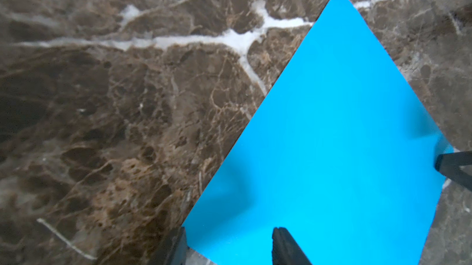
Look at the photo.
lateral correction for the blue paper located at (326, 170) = right
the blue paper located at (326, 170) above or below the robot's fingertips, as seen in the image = above
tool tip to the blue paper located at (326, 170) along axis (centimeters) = 4
